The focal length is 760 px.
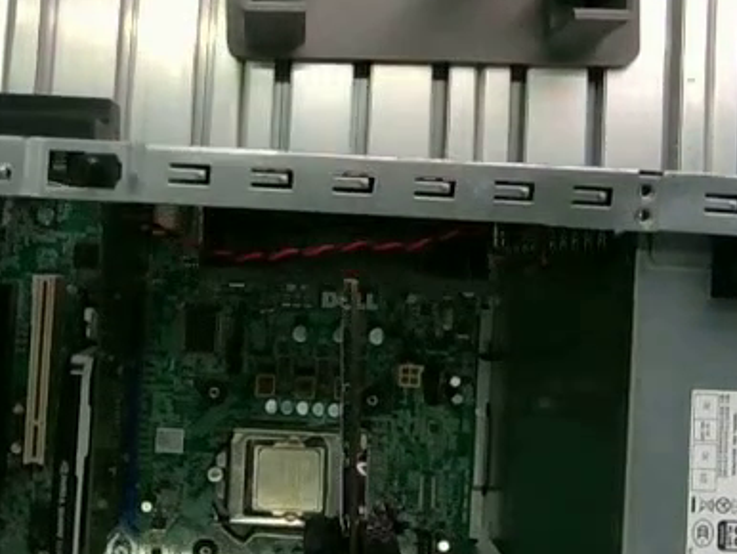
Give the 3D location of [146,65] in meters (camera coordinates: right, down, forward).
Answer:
(-0.110, -0.104, 0.363)

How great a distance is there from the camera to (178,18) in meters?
0.365

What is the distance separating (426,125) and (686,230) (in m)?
0.183

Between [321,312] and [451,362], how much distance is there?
0.067 meters

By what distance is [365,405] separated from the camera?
0.367 meters

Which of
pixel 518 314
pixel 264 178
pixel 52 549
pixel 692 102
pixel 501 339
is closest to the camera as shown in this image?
pixel 264 178

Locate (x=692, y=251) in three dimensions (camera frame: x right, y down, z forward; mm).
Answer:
(95, -8, 232)

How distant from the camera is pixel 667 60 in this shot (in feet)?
1.285

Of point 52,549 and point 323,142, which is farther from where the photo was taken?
point 323,142

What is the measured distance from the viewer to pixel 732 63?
1.296 feet

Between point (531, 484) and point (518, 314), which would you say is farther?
point (518, 314)

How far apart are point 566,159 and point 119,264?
224 mm

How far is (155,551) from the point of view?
35.4 centimetres

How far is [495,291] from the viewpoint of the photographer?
37.4 centimetres

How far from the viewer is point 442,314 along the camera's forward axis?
36.9 cm

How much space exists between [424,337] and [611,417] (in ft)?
0.446

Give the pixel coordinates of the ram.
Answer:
[350, 354]

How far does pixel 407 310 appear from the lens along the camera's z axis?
1.207ft
